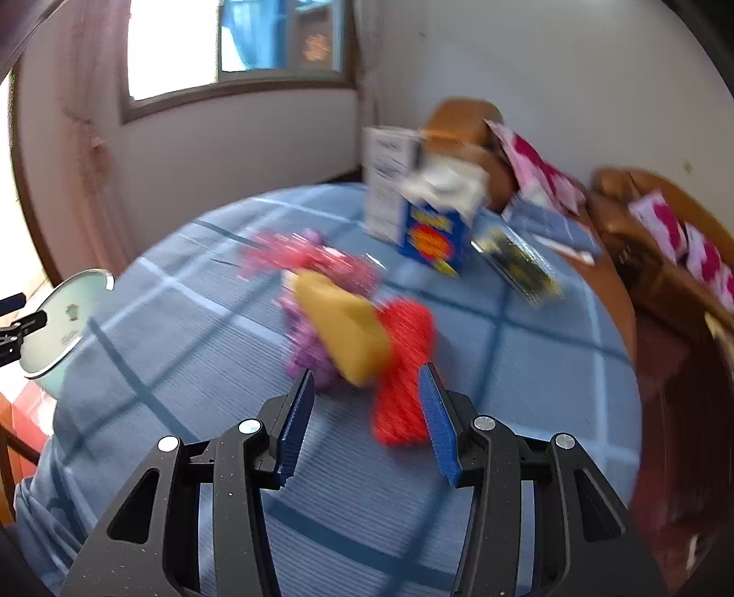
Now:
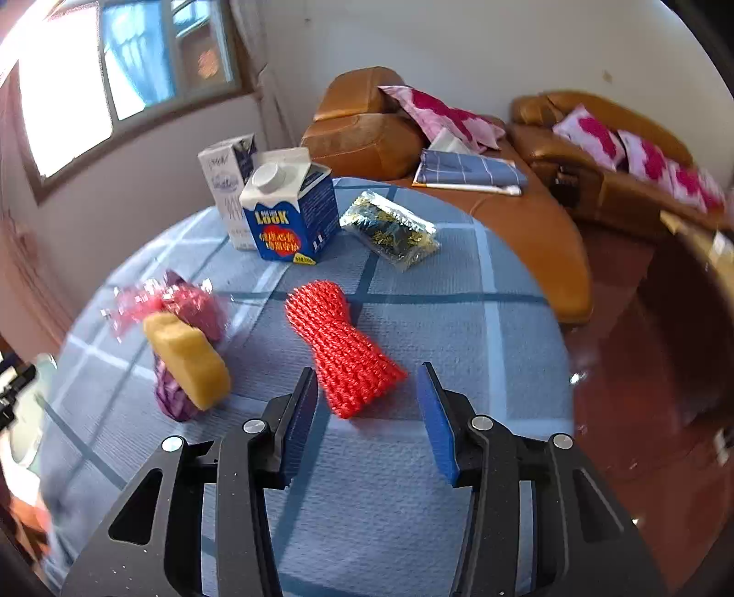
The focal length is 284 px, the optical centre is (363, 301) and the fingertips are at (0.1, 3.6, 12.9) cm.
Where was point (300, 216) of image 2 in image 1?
[460, 228]
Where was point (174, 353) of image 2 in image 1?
[346, 316]
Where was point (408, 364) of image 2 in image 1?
[539, 388]
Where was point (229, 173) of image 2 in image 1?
[395, 161]
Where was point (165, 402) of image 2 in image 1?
[301, 367]
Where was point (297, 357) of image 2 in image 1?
[449, 358]
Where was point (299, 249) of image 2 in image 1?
[447, 258]
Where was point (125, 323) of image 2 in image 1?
[257, 266]
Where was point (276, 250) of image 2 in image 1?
[418, 249]
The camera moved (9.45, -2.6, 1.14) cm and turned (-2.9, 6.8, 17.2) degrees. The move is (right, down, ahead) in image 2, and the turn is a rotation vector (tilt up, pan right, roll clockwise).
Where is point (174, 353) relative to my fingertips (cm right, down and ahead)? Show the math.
Same point in image 1: (346, 316)
Lens distortion: too large to triangulate
Depth ≈ 15.0 cm
Right of the camera ≈ -12.1 cm
Down from the camera ≈ 3.3 cm
Offset = (right, down, depth) - fingertips = (-12.1, 3.3, 15.0) - (0.1, 3.6, 12.9) = (-12.2, -0.3, 2.1) cm
Between the fingers? no
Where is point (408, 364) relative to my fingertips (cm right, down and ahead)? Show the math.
Same point in image 1: (539, 388)
Lens distortion: too large to triangulate
Depth ≈ 17.9 cm
Right of the camera = (x - centre x) · depth / focal length = (408 - 363) · 17.9 / 284 = 2.8 cm
Down from the camera = (y - centre y) · depth / focal length = (364 - 301) · 17.9 / 284 = 4.0 cm
Offset = (right, down, depth) - fingertips = (2.8, 4.0, 17.9) - (0.1, 3.6, 12.9) = (2.7, 0.4, 5.0) cm
Between the fingers? no
